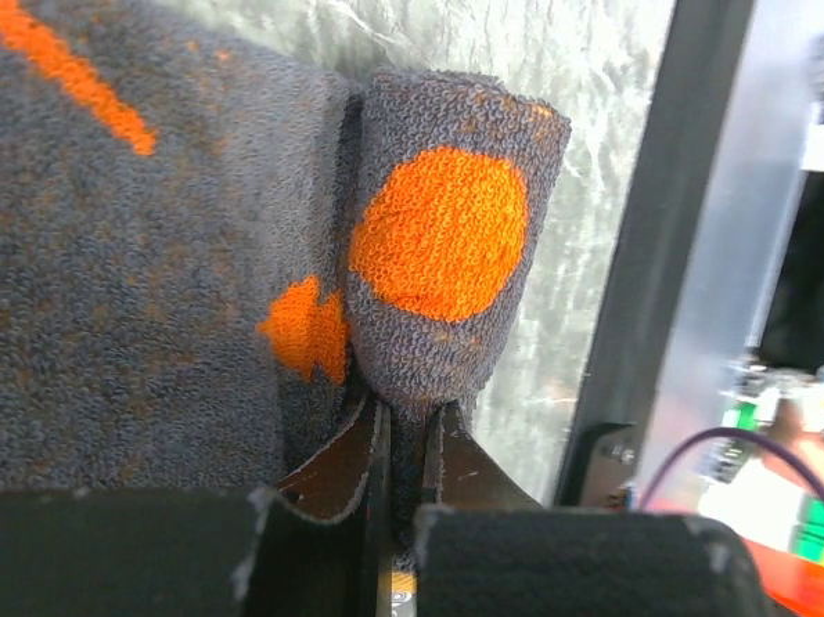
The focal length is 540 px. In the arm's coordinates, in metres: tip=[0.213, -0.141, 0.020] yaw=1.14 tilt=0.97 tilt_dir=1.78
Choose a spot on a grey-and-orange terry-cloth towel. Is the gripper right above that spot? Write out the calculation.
Grey-and-orange terry-cloth towel: at (241, 228)
Going straight down, the gripper lands at: (375, 380)
Gap right in the image ≈ -0.036 m
Gap up in the image ≈ 0.050 m
Image right, in the arm's axes = (cos(yaw), sin(yaw)) = (cos(1.14), sin(1.14)) = (0.418, 0.909)
Image up, in the arm's axes = (-sin(yaw), cos(yaw)) = (-0.909, 0.418)
Move = gap right × image right + gap up × image up = -0.036 × (0.418, 0.909) + 0.050 × (-0.909, 0.418) = (-0.060, -0.012) m
Target = tip + move = (0.213, -0.141) + (-0.060, -0.012) = (0.153, -0.153) m
Length of the move = √((-0.060)² + (-0.012)²) = 0.061 m
Lined up (within 0.02 m)? 0.061 ≥ 0.02, so no
